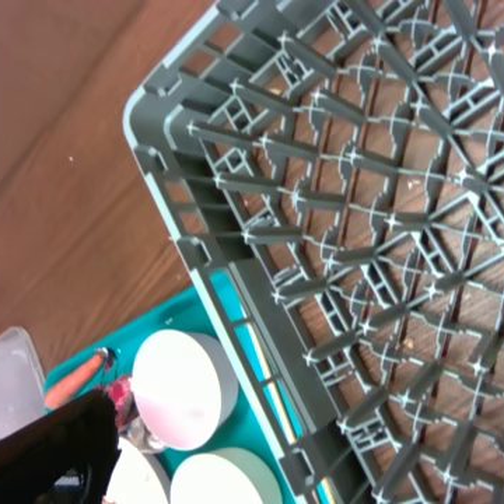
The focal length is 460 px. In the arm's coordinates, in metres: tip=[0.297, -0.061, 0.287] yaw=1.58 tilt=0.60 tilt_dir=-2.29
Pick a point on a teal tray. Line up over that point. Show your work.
Teal tray: pixel (181, 315)
Spot straight below the gripper: (482, 281)
Offset right in the picture ≈ -0.323 m
Offset up in the picture ≈ -0.060 m
Picture right, in the arm's axes = (cos(yaw), sin(yaw)) = (cos(1.58), sin(1.58)) = (-0.009, 1.000)
Picture up, in the arm's axes = (-sin(yaw), cos(yaw)) = (-1.000, -0.009)
Move = offset right * picture right + offset up * picture up = -0.323 * (-0.009, 1.000) + (-0.060) * (-1.000, -0.009) = (0.063, -0.322) m
New position = tip + move = (0.297, -0.061) + (0.063, -0.322) = (0.360, -0.383) m
Distance to move = sqrt(0.063^2 + (-0.322)^2) = 0.328 m
Lined up before the move (within 0.02 m)? 0.328 >= 0.02, so no
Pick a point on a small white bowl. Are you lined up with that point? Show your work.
Small white bowl: pixel (184, 384)
Spot straight below the gripper: (482, 281)
Offset right in the picture ≈ -0.285 m
Offset up in the picture ≈ -0.121 m
Picture right, in the arm's axes = (cos(yaw), sin(yaw)) = (cos(1.58), sin(1.58)) = (-0.009, 1.000)
Picture up, in the arm's axes = (-sin(yaw), cos(yaw)) = (-1.000, -0.009)
Move = offset right * picture right + offset up * picture up = -0.285 * (-0.009, 1.000) + (-0.121) * (-1.000, -0.009) = (0.124, -0.284) m
New position = tip + move = (0.297, -0.061) + (0.124, -0.284) = (0.421, -0.345) m
Distance to move = sqrt(0.124^2 + (-0.284)^2) = 0.310 m
Lined up (within 0.02 m)? 0.310 >= 0.02, so no
